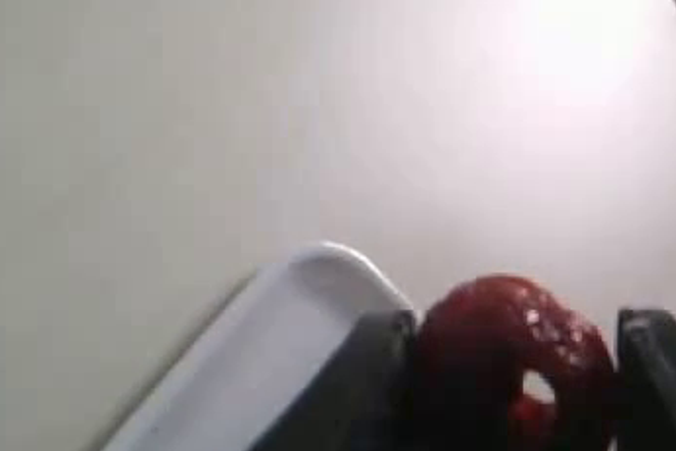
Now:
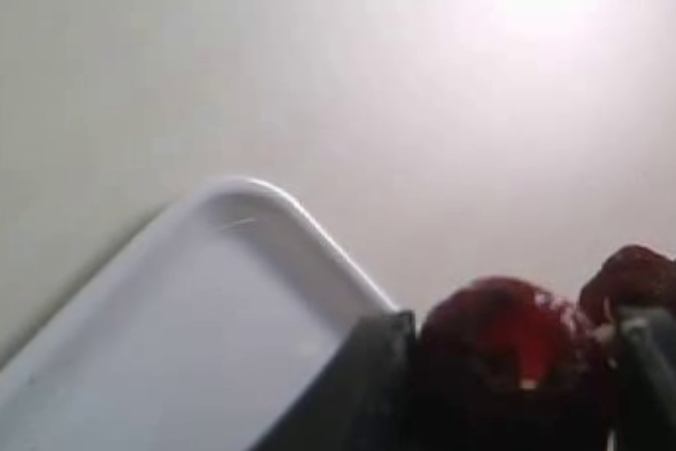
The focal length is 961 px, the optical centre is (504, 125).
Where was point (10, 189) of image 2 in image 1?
[128, 260]
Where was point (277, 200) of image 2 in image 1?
[352, 262]
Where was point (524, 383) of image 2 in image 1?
moved
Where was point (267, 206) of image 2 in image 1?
[345, 268]
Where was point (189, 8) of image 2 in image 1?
[270, 93]
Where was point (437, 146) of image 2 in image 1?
[494, 206]
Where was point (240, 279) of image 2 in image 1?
[325, 334]
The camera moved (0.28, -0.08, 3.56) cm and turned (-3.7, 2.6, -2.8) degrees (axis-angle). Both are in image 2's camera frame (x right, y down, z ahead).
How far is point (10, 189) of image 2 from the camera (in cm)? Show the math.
Match in image 1: (128, 260)
Lens distortion: small
With the camera's turn undone = (128, 260) rotated by (3.7, -2.6, 2.8) degrees = (75, 179)
Disparity in x = 75 − 10 = 65 px
Pixels from centre = 75 − 504 = -429 px
Depth = (focal length × move right − pixels from centre × move ahead) ÷ disparity = (961 × 0.28 − (-429) × 3.56) ÷ 65 = (269.08 − (-1527.24)) ÷ 65 = 1796.32 ÷ 65 = 27.6 cm
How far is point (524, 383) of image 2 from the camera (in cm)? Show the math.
Match in image 1: it moved, so can't triangulate
Depth ≈ 10.4 cm
